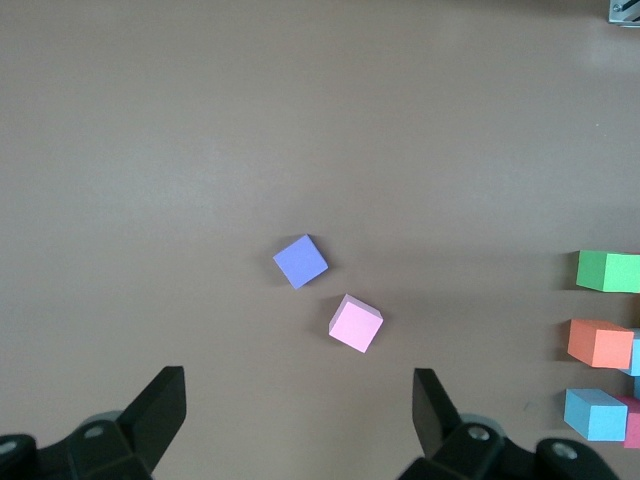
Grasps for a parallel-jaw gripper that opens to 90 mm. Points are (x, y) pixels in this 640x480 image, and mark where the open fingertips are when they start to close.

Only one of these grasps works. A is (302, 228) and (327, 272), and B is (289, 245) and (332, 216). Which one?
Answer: A

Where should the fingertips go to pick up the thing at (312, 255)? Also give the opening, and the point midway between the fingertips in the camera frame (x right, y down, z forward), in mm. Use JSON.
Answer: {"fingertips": [[280, 274], [323, 245]], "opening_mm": 82, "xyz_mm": [-34, 25, 614]}

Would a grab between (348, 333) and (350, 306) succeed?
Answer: No

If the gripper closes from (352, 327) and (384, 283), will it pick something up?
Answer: No

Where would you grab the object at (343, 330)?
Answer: [[338, 343], [369, 298]]

